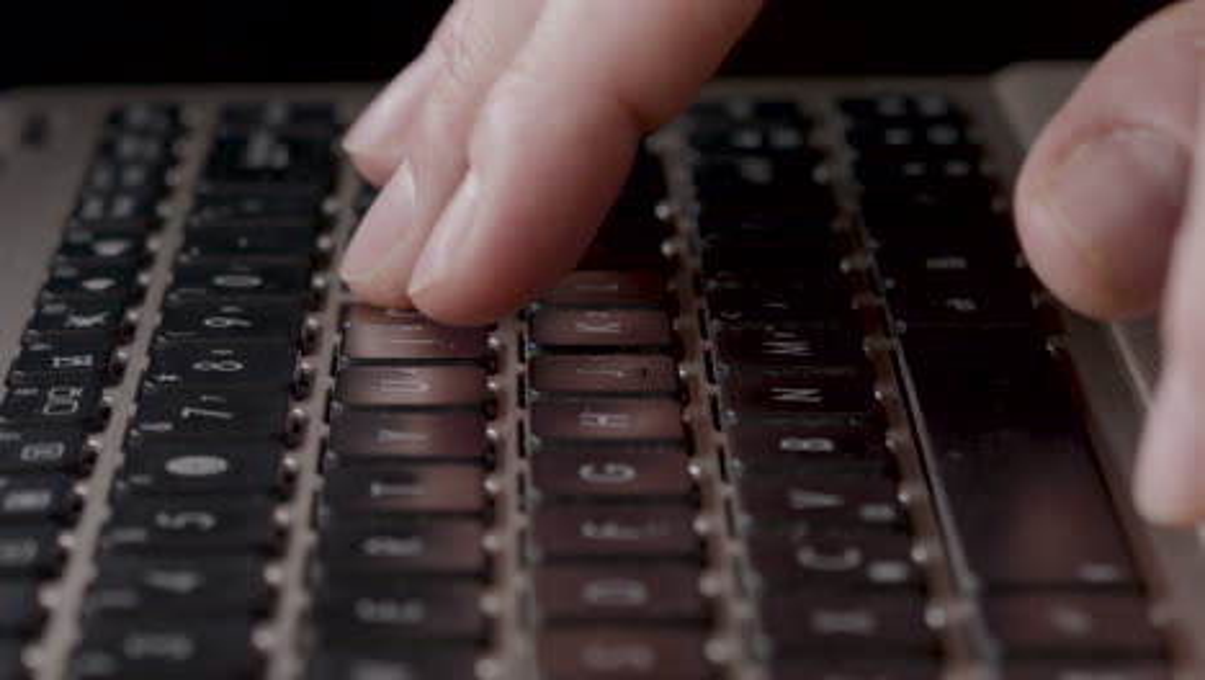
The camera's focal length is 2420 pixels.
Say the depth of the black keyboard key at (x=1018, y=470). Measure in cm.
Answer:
Approximately 22.4 centimetres.
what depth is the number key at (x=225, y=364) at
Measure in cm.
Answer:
Looks like 24.0 centimetres.
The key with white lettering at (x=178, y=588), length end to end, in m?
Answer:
I'd say 0.016 metres.
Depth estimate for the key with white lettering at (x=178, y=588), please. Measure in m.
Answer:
Maybe 0.211 metres.
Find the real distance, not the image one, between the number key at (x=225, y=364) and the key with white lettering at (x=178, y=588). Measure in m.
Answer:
Around 0.035 metres, point to point.
